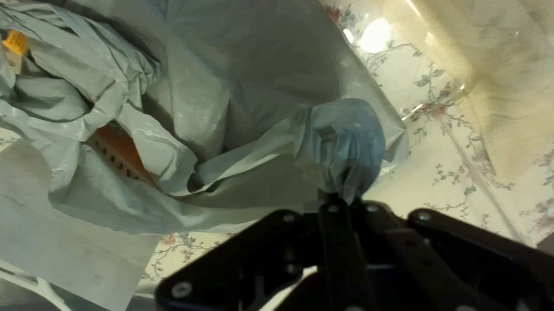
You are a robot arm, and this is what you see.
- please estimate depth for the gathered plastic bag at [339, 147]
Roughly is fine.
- About 14cm.
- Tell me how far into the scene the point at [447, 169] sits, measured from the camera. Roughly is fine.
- About 42cm.
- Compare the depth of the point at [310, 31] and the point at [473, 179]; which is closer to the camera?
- The point at [310, 31].
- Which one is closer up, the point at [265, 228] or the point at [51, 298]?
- The point at [265, 228].
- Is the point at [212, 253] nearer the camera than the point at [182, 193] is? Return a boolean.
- True
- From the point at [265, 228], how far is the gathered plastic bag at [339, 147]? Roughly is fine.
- About 5cm.
